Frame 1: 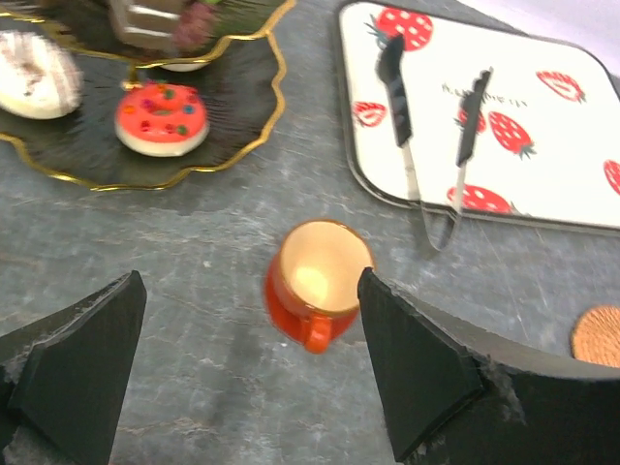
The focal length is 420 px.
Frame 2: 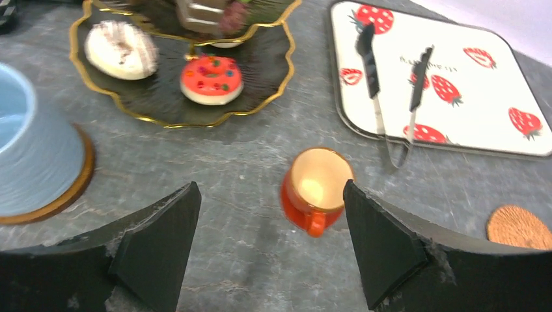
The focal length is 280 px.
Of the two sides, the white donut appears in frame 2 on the left.
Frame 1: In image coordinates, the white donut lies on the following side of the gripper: left.
